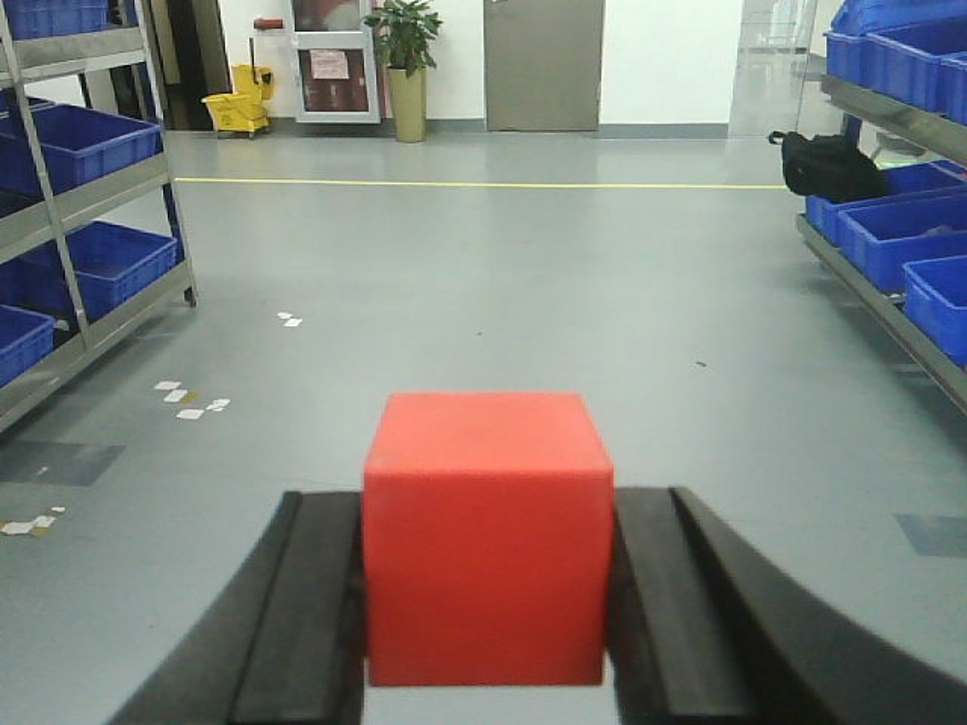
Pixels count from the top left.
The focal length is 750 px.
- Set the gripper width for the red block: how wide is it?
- 0.03 m
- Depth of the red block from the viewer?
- 0.09 m
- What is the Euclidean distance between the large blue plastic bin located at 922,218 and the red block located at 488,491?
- 2.66 m
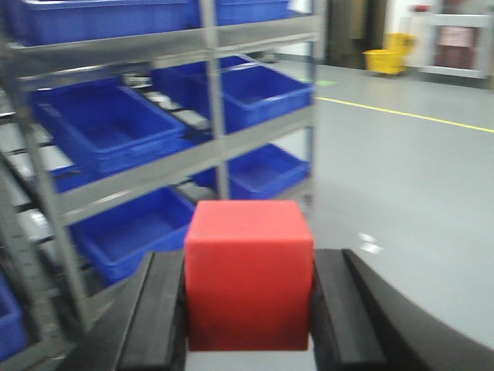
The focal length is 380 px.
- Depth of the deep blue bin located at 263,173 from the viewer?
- 1.95 m
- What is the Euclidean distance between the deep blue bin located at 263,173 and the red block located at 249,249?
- 1.86 m
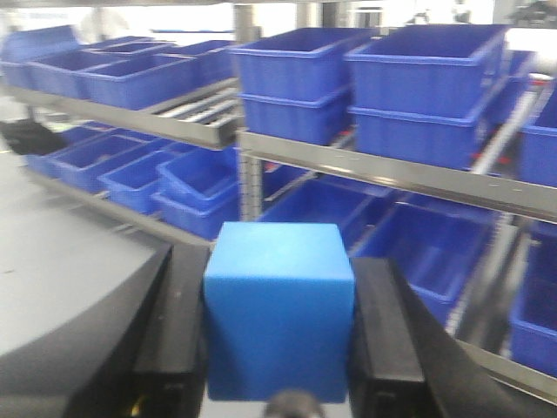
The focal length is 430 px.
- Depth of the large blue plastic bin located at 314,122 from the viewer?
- 1.39 m
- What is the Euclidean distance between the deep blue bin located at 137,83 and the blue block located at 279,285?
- 2.06 m
